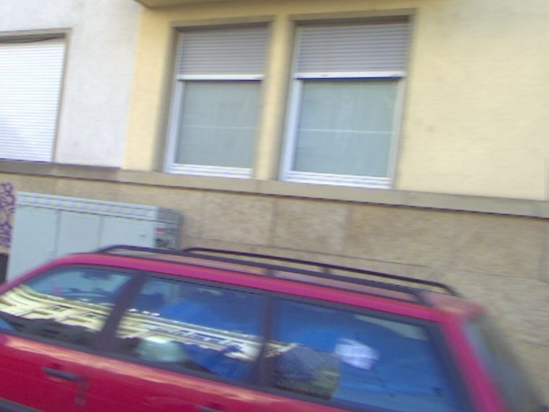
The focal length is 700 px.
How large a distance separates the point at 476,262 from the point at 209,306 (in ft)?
11.9

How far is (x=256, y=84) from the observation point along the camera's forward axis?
792 centimetres

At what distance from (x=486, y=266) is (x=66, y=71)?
5.39m

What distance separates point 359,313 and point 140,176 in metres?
5.20

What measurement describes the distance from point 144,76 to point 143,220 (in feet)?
6.11

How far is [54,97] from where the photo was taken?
351 inches

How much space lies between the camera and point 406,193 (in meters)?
6.85

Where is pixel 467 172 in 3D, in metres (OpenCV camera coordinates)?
(1.72, -0.28, 6.75)

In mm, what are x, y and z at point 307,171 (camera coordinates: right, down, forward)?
(324, -352, 7663)

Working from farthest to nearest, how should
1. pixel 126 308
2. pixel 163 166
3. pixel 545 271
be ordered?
pixel 163 166
pixel 545 271
pixel 126 308

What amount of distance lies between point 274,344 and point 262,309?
0.52 meters

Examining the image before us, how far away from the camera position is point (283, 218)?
7.31 meters

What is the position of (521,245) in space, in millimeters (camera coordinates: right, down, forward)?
(2102, 337, 6465)

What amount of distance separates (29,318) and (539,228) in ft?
14.6

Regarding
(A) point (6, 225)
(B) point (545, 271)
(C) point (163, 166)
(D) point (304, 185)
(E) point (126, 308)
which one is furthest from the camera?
(A) point (6, 225)

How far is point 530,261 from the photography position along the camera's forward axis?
21.1 ft

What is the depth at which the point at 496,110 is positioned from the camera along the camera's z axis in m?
6.71

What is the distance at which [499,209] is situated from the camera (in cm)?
652

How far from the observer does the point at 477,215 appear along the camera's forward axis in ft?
21.8

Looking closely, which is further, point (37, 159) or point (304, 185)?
point (37, 159)

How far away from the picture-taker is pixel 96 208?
7528mm

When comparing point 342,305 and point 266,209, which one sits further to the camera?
point 266,209
